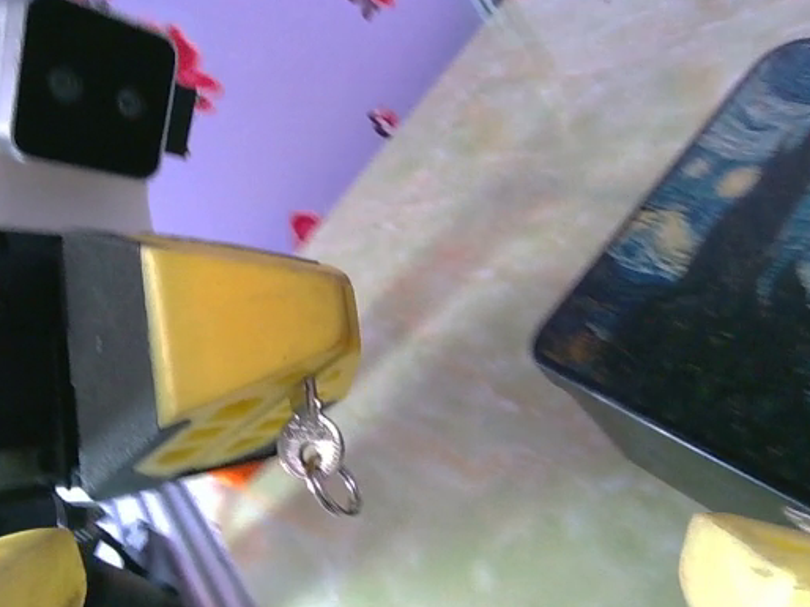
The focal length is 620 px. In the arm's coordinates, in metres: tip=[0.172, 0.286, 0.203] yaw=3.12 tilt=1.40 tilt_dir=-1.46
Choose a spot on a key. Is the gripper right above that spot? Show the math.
Key: pixel (309, 445)
Going straight down, the gripper lands: below the picture
Gap right in the picture ~ -0.019 m
Gap up in the picture ~ 0.031 m
Picture right, in the arm's axes = (cos(yaw), sin(yaw)) = (cos(3.12), sin(3.12)) = (-1.000, 0.022)
Picture up, in the arm's axes = (-sin(yaw), cos(yaw)) = (-0.022, -1.000)
Move = gap right * picture right + gap up * picture up = -0.019 * (-1.000, 0.022) + 0.031 * (-0.022, -1.000) = (0.018, -0.031) m
Goal = tip + move = (0.172, 0.286) + (0.018, -0.031) = (0.190, 0.255) m
Length of the move = sqrt(0.018**2 + (-0.031)**2) = 0.036 m
Lined up (within 0.02 m)? 0.036 >= 0.02, so no
